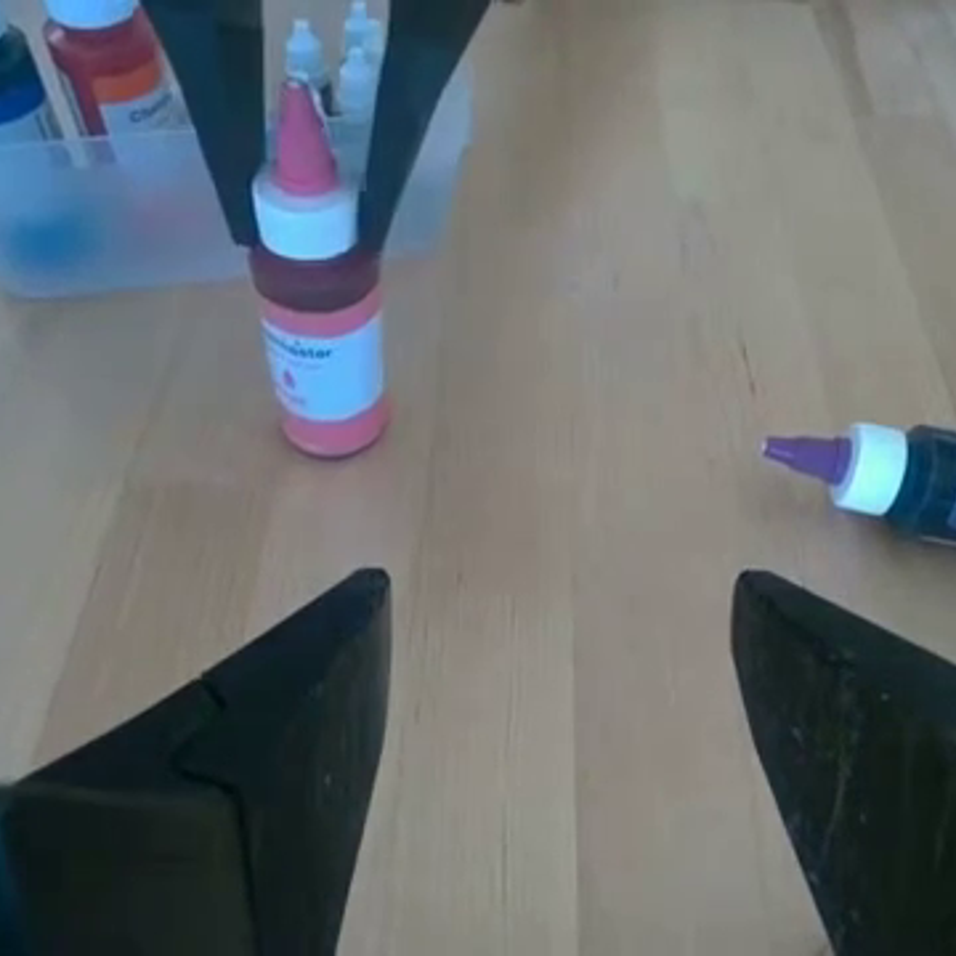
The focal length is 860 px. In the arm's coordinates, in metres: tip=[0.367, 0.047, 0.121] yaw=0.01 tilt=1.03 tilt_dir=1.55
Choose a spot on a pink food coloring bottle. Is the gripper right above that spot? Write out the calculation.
Pink food coloring bottle: at (319, 304)
Spot straight below the gripper: (508, 881)
Error right in the image ≈ -0.054 m
Error up in the image ≈ 0.127 m
Image right, in the arm's axes = (cos(yaw), sin(yaw)) = (cos(0.01), sin(0.01)) = (1.000, 0.010)
Image up, in the arm's axes = (-sin(yaw), cos(yaw)) = (-0.010, 1.000)
Move = error right × image right + error up × image up = -0.054 × (1.000, 0.010) + 0.127 × (-0.010, 1.000) = (-0.055, 0.126) m
New position = tip + move = (0.367, 0.047) + (-0.055, 0.126) = (0.312, 0.173) m
Length of the move = √((-0.055)² + 0.126²) = 0.137 m
Lined up (within 0.02 m)? 0.137 ≥ 0.02, so no
